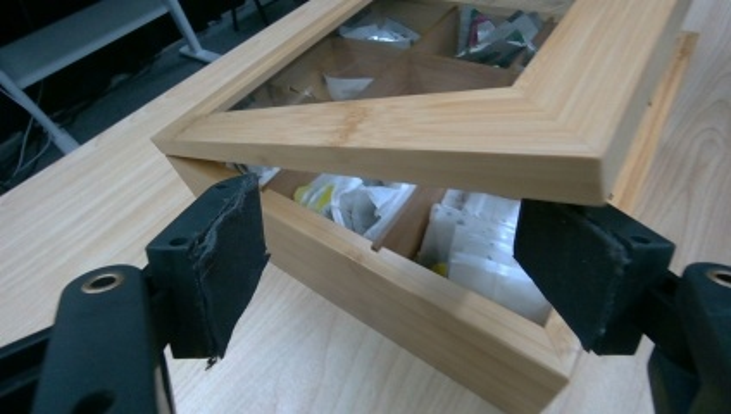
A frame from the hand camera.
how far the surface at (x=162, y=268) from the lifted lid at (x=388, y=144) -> Roughly 0.051 m
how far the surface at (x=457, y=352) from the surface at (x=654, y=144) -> Roughly 0.129 m
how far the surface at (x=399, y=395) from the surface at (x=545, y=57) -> Roughly 0.165 m
